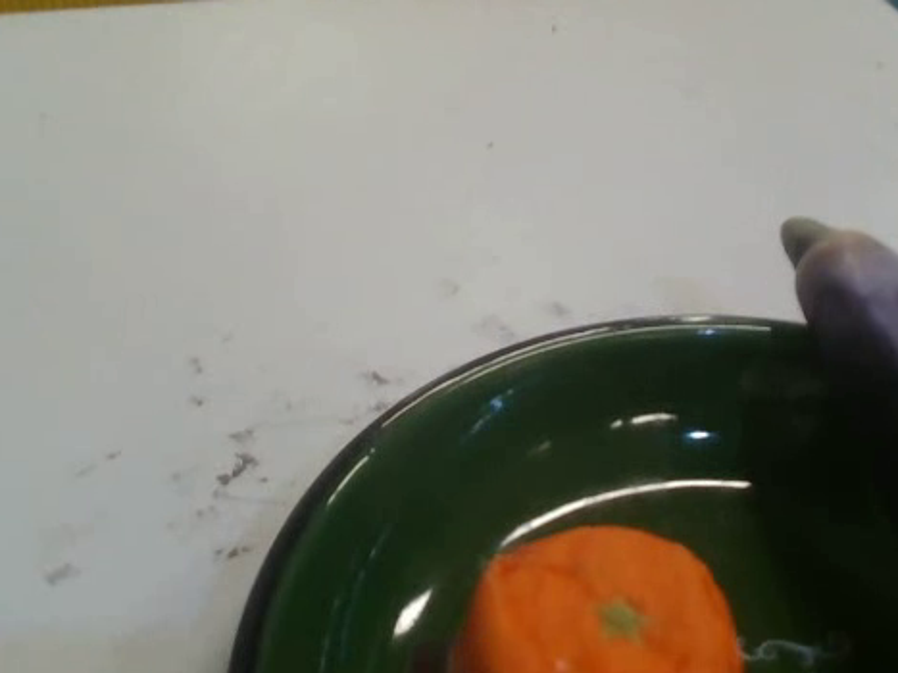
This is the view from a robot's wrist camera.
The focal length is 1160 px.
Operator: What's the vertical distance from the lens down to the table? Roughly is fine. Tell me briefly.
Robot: It's 214 millimetres up.
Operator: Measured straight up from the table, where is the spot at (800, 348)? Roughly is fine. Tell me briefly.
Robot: It's 35 millimetres up.
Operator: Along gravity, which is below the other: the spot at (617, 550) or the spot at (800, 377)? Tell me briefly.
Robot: The spot at (800, 377) is lower.
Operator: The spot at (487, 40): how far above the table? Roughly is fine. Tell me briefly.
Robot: Its height is 0 millimetres.
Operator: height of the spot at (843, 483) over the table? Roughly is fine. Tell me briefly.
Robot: Its height is 17 millimetres.
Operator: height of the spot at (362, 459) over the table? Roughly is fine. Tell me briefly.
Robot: Its height is 33 millimetres.
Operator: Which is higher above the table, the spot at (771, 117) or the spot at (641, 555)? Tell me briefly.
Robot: It's the spot at (641, 555).
